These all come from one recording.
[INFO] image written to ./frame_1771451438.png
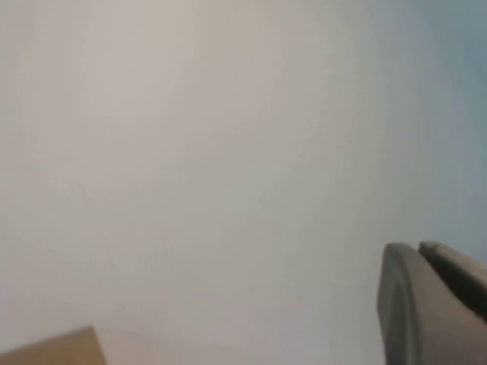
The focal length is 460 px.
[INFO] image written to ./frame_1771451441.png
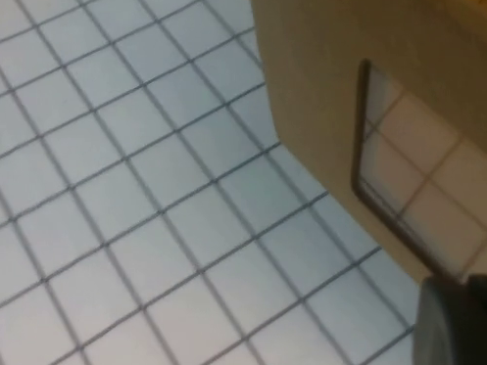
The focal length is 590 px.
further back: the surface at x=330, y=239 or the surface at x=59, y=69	surface at x=59, y=69
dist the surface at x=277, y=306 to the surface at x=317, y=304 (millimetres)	24
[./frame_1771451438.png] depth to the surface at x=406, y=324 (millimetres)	96
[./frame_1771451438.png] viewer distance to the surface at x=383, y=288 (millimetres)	117
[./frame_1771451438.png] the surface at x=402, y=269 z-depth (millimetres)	99
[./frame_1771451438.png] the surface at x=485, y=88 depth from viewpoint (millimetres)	603
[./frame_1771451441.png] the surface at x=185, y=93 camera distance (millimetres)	433
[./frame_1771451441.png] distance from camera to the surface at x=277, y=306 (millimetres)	345
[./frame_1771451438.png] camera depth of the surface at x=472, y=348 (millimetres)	70
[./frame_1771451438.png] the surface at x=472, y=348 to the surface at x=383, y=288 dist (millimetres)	47
